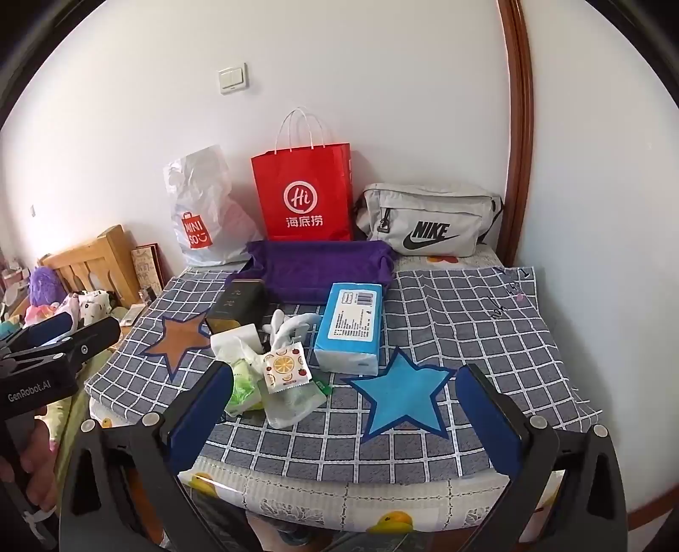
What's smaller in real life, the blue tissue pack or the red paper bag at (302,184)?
The blue tissue pack
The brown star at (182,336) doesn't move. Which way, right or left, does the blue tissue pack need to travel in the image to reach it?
Left
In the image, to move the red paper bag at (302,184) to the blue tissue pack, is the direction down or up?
Down
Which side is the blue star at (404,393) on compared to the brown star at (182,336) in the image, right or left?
Right
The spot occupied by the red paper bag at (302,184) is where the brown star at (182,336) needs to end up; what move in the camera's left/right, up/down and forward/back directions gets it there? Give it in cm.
Right: 23.0 centimeters, up: 34.8 centimeters, forward: 13.5 centimeters
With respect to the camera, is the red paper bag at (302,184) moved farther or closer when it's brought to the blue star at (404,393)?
Closer
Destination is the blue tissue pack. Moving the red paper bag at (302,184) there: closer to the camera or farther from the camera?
Closer
